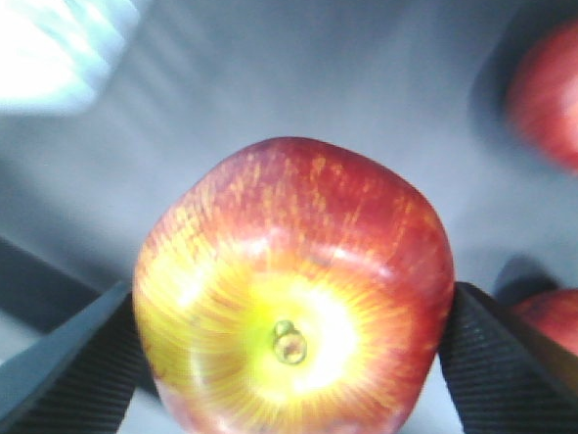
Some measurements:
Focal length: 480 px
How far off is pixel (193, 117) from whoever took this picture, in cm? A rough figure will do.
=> 29 cm
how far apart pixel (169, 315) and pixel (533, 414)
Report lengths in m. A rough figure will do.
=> 0.07 m
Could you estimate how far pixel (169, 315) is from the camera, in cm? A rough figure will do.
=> 10 cm
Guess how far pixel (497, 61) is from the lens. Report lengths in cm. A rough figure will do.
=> 29 cm
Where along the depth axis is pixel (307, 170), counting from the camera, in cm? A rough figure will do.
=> 10 cm
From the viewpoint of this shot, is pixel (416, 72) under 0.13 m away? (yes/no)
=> no
